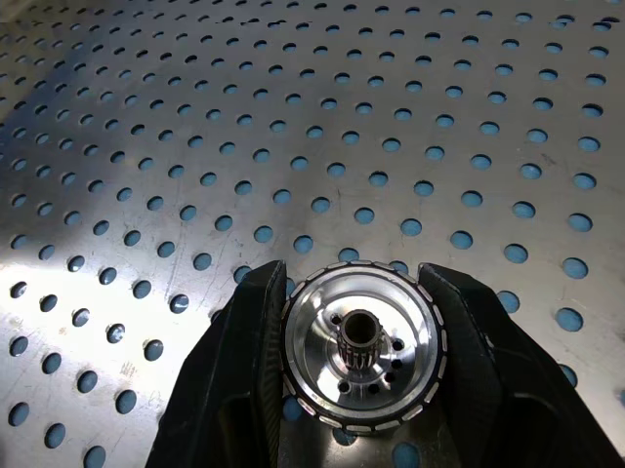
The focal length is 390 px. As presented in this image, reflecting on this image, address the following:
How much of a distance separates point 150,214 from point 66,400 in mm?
68

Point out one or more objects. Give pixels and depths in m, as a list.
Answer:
- shiny round roller (363, 343): 0.076 m

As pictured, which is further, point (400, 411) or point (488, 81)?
point (488, 81)

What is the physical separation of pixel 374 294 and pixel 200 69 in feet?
0.50

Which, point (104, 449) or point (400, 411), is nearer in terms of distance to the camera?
point (400, 411)

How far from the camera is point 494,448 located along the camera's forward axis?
63mm

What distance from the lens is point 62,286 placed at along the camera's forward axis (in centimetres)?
13.7

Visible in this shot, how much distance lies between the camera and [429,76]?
0.16 metres

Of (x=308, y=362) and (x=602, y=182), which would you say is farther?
(x=602, y=182)

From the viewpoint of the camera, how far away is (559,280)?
0.11 meters

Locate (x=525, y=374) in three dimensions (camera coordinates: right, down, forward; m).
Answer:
(0.035, 0.022, 0.060)

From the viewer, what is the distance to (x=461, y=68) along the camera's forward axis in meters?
0.16

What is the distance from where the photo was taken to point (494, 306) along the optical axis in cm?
7.3

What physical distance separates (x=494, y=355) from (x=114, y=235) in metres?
0.13

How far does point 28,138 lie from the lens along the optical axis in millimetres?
187

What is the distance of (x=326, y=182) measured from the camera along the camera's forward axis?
0.14 meters

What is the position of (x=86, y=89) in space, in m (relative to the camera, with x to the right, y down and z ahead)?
(-0.116, -0.079, 0.201)

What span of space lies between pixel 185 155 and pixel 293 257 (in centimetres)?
6.9
